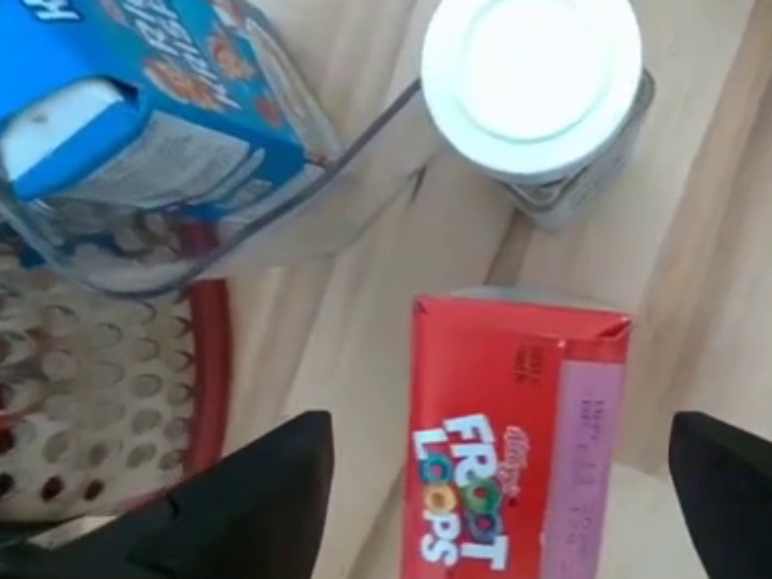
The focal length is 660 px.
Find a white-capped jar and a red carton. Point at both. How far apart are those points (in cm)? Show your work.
White-capped jar: at (537, 84), depth ≈ 13.2 cm
Red carton: at (519, 363), depth ≈ 12.2 cm
Difference in the image plane ≈ 5.6 cm
Depth difference = 13.2 - 12.2 = 1.0 cm
Straight-line distance = √(difference in the image plane² + depth difference²) = √(5.6² + 1.0²) = 5.7 cm
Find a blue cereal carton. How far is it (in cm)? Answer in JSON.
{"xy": [142, 106], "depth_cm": 13.0}
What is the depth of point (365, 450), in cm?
25.6
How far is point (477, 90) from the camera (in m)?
0.133
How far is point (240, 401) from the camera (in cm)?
26.5
